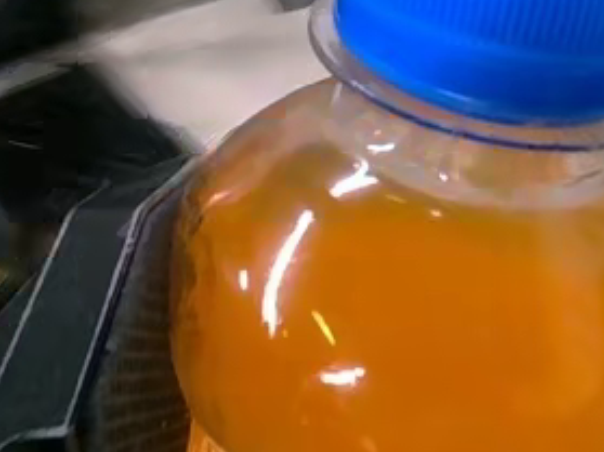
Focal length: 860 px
Depth reading at pixel <72, 169> (inches)? Approximately 5.3 in
which is deeper pixel <191, 314> or pixel <7, 9> Pixel <7, 9>
What's the camera's distance to pixel <524, 126> (inches)? Approximately 2.5 in
Could you tell me how far apart pixel <583, 161> and pixel <524, 126> really are (inches)? Approximately 0.3 in
I want the one farther from the camera, pixel <583, 161> or pixel <107, 111>. Pixel <107, 111>
Tell me the distance from the camera to pixel <533, 202>. Use inches. Approximately 2.8 in
